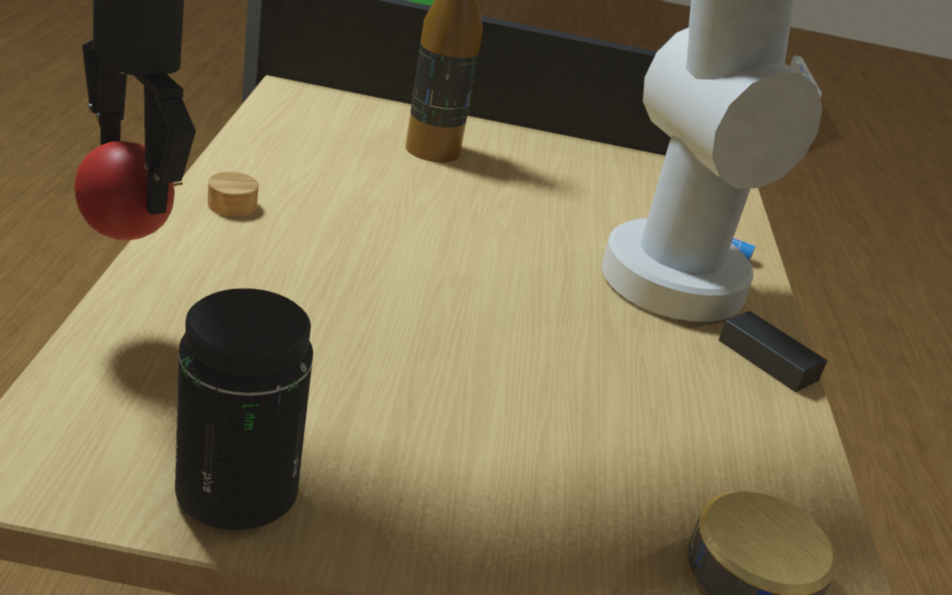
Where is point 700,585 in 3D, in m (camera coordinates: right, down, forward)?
(0.136, 0.174, 0.628)

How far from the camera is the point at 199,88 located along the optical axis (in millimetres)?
3126

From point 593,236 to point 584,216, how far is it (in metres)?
0.04

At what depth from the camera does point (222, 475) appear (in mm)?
577

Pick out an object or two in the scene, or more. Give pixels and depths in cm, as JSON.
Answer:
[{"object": "jar", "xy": [242, 407], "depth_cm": 55.2}, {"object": "can", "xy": [759, 548], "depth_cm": 62.0}]

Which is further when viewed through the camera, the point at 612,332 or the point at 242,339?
the point at 612,332

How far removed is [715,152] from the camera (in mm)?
812

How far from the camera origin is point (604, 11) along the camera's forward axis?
465.4 cm

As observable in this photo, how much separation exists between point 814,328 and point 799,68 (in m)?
1.42

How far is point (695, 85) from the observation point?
826 millimetres

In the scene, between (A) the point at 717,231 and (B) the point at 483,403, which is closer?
(B) the point at 483,403

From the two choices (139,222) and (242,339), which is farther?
(139,222)

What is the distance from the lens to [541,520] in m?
0.66

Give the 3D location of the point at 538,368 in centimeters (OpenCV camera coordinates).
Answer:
(4.8, 5.5, 80.1)

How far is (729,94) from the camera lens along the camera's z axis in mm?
795

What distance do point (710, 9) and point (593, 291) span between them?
0.26m

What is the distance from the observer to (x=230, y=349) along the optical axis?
54.0cm

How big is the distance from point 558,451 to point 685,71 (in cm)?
33.2
